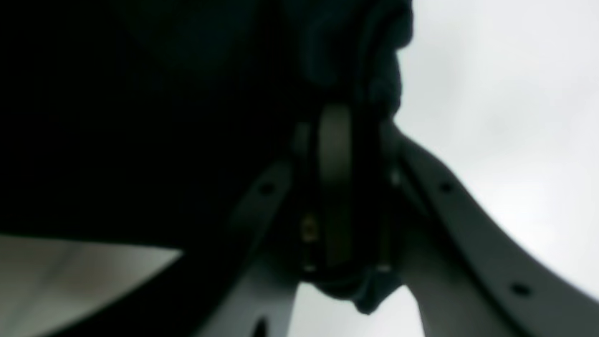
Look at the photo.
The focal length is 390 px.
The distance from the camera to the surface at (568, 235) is 173mm.
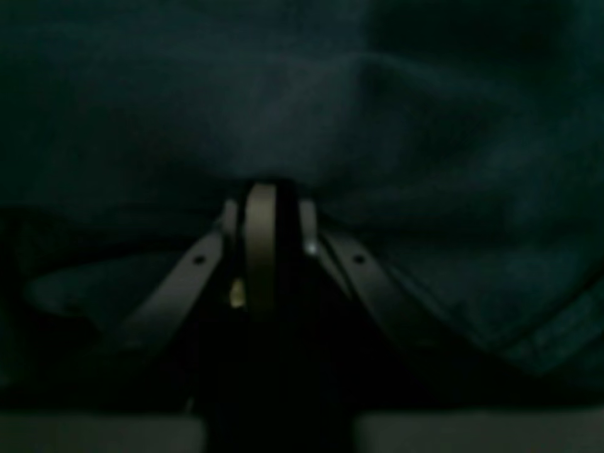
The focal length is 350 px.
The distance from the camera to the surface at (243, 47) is 110mm.
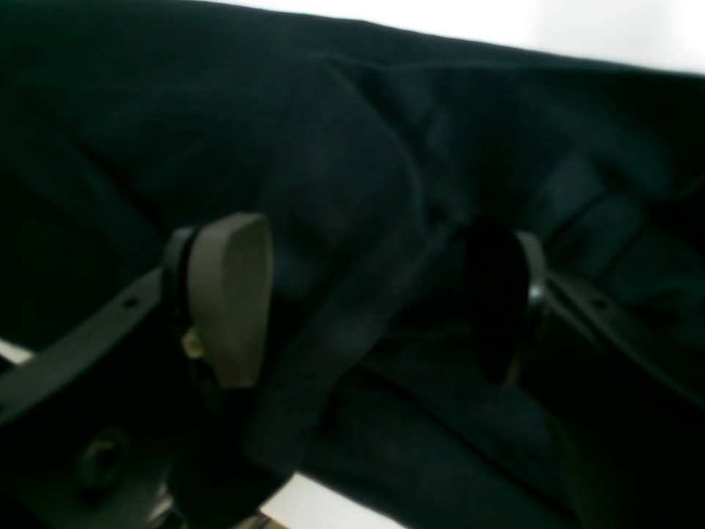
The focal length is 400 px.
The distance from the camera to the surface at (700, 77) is 141mm.
